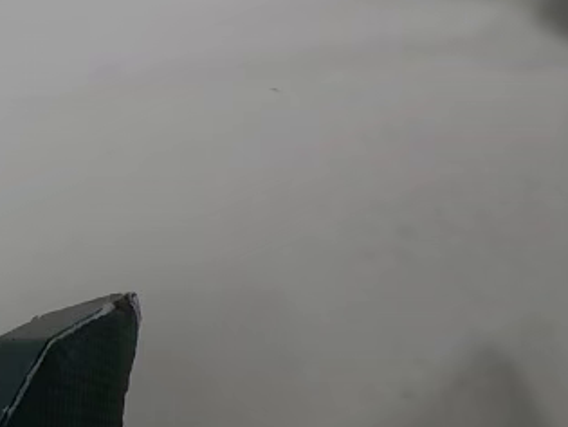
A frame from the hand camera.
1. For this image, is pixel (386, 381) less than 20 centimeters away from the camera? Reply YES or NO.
YES.
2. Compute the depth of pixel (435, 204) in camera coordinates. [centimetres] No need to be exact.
15 centimeters.
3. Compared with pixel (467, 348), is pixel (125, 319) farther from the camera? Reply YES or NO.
NO.
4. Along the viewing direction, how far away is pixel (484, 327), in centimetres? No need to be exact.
13 centimeters.
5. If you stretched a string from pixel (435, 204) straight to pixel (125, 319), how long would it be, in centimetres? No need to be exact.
7 centimeters.
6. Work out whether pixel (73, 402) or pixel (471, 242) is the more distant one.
Pixel (471, 242).
